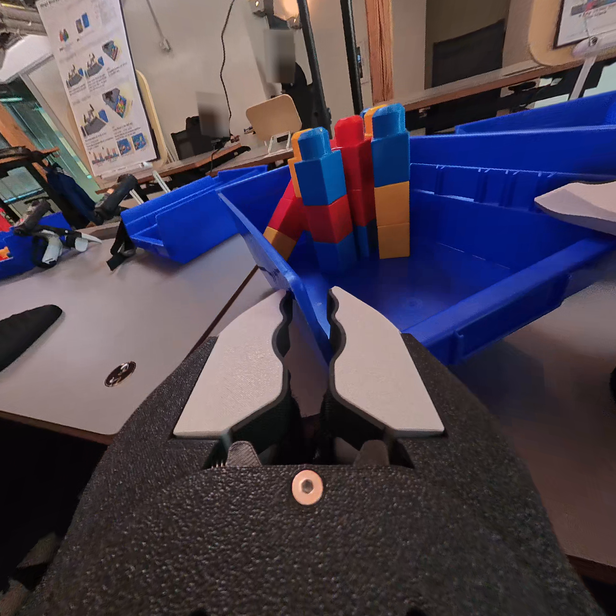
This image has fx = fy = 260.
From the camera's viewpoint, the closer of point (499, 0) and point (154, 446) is point (154, 446).
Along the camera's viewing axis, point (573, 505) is 5.3 inches out.
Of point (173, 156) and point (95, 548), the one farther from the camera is point (173, 156).
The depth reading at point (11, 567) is 14.2 inches.
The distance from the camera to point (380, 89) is 86.7 inches.
